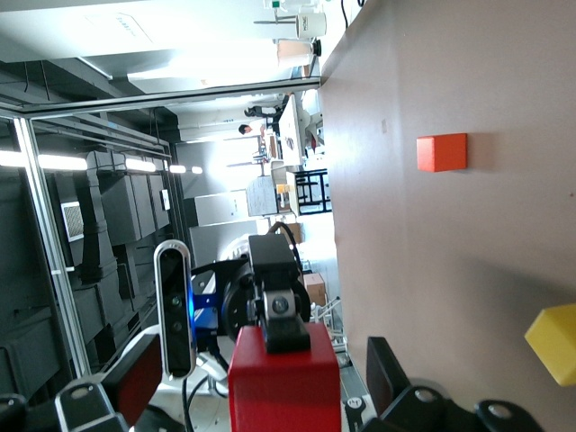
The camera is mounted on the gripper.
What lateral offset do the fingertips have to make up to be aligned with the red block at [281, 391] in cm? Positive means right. 0.7
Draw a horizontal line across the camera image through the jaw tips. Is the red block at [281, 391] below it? yes
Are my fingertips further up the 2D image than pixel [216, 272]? no
